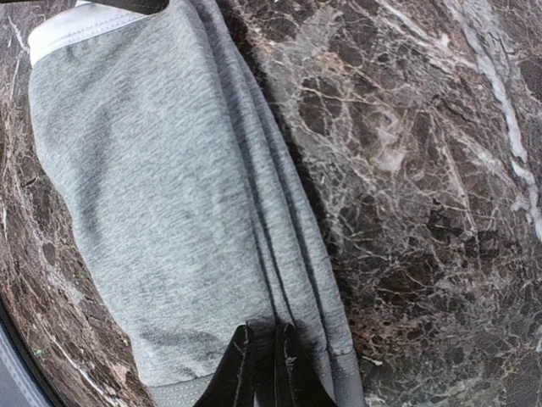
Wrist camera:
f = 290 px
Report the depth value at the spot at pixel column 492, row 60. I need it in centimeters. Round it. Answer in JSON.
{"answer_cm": 7}
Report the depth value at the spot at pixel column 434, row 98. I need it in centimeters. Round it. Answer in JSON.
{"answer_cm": 8}
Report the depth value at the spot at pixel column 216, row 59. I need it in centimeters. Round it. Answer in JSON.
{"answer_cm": 9}
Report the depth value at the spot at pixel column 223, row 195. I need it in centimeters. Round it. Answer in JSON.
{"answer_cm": 9}
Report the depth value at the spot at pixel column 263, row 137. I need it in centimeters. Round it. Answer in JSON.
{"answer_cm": 9}
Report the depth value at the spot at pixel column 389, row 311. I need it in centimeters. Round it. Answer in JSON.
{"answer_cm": 9}
